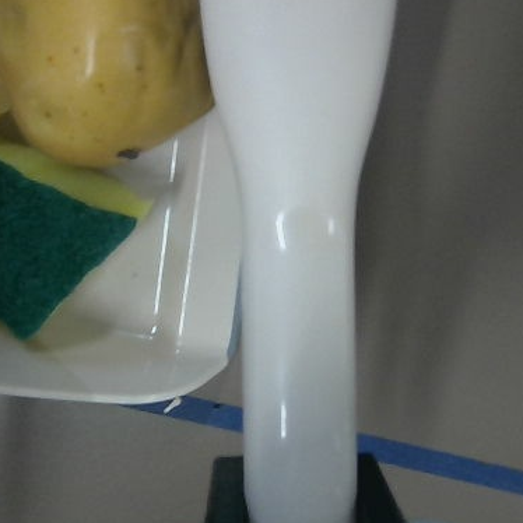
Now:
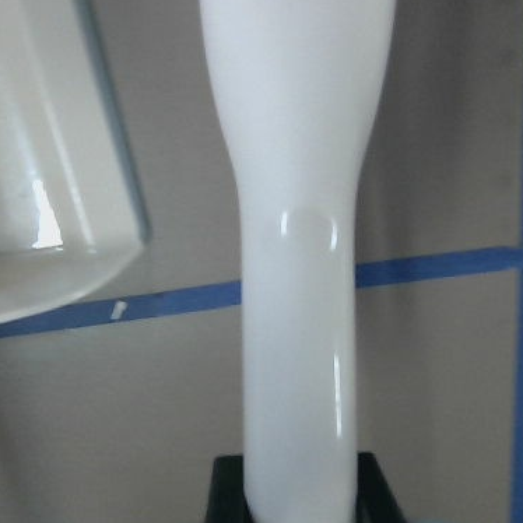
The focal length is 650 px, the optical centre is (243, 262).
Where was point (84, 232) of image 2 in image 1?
[179, 331]
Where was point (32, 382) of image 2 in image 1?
[59, 443]
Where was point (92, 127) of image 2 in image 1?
[230, 236]
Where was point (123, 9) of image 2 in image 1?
hidden
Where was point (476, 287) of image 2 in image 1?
[511, 506]
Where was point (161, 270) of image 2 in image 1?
[232, 385]
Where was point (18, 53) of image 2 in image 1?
[193, 146]
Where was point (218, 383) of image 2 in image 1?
hidden
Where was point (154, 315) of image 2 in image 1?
[206, 423]
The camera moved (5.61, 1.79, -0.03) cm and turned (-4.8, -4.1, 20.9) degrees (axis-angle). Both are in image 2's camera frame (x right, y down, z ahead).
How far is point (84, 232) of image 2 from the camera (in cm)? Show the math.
Same point in image 1: (179, 331)
Lens distortion: small
With the camera's turn undone = (179, 331) rotated by (4.8, 4.1, -20.9) degrees = (244, 287)
Shift in x = 244 - 84 = 160 px
Pixels from centre = 244 - 243 = 1 px
Depth = (focal length * move right - pixels from centre * move ahead) / shift = (650 * 5.61 - 1 * (-0.03)) / 160 = (3646.5 - (-0.03)) / 160 = 3646.53 / 160 = 22.8 cm
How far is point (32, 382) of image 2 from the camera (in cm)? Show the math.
Same point in image 1: (59, 443)
Lens distortion: small
With the camera's turn undone = (59, 443) rotated by (4.8, 4.1, -20.9) degrees = (175, 428)
Shift in x = 175 - 32 = 143 px
Pixels from centre = 175 - 243 = -68 px
Depth = (focal length * move right - pixels from centre * move ahead) / shift = (650 * 5.61 - (-68) * (-0.03)) / 143 = (3646.5 - 2.04) / 143 = 3644.46 / 143 = 25.5 cm
